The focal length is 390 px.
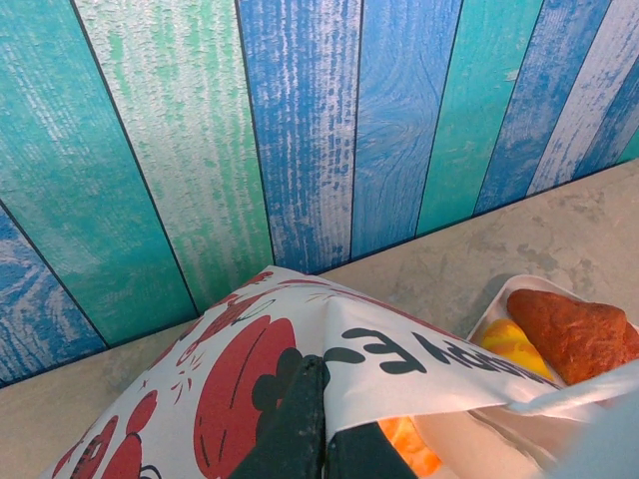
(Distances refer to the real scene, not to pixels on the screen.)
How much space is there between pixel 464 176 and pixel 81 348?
0.466 metres

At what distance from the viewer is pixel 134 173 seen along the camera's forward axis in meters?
0.301

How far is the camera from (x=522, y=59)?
39.2 centimetres

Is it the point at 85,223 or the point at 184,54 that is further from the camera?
the point at 85,223

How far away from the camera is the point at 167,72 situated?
0.265 meters

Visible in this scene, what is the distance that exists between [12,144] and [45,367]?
9.63 inches

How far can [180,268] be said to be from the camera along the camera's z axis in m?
0.382

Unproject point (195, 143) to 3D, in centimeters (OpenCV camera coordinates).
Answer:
(-9.9, -7.6, 30.6)

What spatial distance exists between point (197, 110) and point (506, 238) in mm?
390

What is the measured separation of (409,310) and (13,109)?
14.52 inches

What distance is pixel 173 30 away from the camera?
250 mm

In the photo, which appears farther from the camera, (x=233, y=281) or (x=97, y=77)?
(x=233, y=281)

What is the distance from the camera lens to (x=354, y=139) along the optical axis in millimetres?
370

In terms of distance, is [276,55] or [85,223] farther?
[85,223]

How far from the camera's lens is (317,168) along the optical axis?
14.72 inches

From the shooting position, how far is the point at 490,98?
0.408m

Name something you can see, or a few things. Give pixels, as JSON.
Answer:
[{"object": "glossy orange toy pastry", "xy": [404, 446]}, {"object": "paper bag", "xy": [240, 379]}]

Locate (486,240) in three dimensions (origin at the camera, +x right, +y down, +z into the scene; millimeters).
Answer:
(205, 1, 483)
